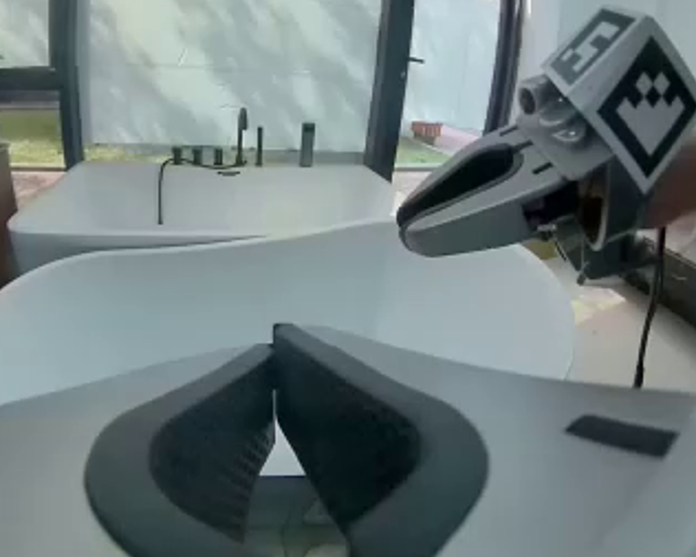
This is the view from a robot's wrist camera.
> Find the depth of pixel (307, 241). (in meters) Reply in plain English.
Seen from the camera, pixel (307, 241) lies at a depth of 0.941 meters.
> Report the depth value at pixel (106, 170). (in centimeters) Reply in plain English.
Pixel (106, 170) is at a depth of 117.4 centimeters.
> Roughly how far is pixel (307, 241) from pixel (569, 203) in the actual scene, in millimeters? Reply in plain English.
Taking depth into account, pixel (307, 241) and pixel (569, 203) are 789 millimeters apart.
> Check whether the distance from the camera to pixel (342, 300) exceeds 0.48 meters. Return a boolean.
True
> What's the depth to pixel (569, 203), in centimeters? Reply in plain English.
The camera is separated from pixel (569, 203) by 19.6 centimeters.
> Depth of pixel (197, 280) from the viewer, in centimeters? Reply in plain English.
Pixel (197, 280) is at a depth of 87.1 centimeters.
